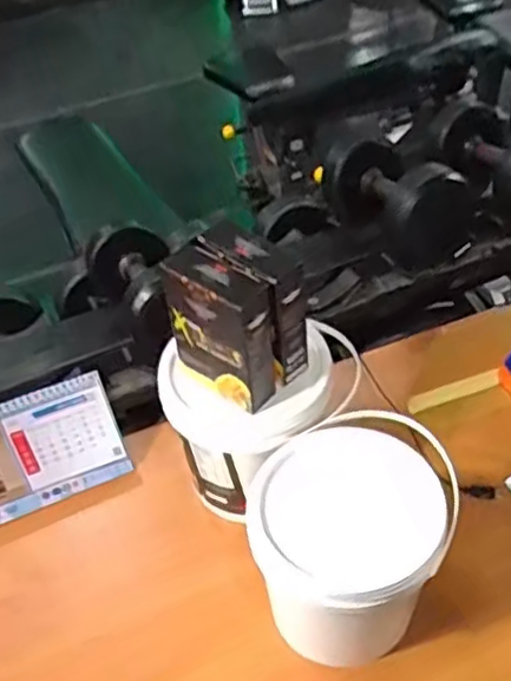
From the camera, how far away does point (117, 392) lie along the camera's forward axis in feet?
3.647

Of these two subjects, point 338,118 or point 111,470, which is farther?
point 338,118

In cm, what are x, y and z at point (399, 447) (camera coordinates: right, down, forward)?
(15.1, 11.3, 77.2)

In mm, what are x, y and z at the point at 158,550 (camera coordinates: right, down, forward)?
(-122, 267, 946)

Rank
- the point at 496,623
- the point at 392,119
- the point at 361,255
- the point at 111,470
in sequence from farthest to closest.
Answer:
the point at 392,119
the point at 361,255
the point at 111,470
the point at 496,623

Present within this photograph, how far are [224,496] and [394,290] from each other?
0.496 m

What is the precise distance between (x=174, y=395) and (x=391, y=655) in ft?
1.278

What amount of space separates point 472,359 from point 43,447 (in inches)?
23.26

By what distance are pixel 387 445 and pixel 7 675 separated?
49.7cm

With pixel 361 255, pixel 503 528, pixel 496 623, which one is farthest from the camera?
pixel 361 255

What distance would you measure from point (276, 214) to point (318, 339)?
91.2cm

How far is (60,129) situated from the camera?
9.014 feet

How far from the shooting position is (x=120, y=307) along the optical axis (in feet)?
3.927

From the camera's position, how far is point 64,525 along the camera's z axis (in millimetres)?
998

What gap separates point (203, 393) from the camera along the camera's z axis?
2.854ft

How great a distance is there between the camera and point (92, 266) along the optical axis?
128.0 cm

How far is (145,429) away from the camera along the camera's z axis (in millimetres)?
1099

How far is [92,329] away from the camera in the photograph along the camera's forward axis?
119.6 cm

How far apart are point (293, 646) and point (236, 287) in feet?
1.272

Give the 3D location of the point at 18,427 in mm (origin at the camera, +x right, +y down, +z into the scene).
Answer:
(-297, 114, 983)

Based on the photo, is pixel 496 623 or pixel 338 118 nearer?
pixel 496 623

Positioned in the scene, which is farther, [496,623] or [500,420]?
[500,420]

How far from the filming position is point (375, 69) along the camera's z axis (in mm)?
2040
